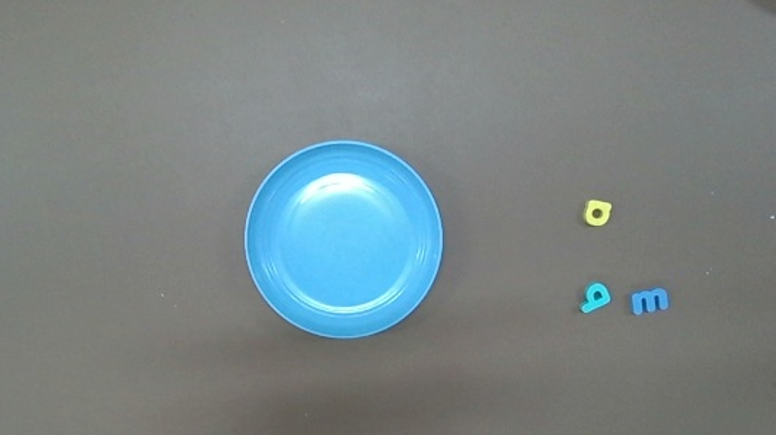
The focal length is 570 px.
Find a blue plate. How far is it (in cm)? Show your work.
Pixel: (344, 226)
Edges: (245, 239), (441, 239)
Size in the image = 441 - 245 = 196 px
Physical size ≈ 19.7 cm
Distance from the camera = focal length × physical size / size in the image = 570 × 19.7 / 196 = 57.3 cm
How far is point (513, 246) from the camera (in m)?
0.59
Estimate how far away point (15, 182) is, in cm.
58.2
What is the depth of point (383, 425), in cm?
62.6
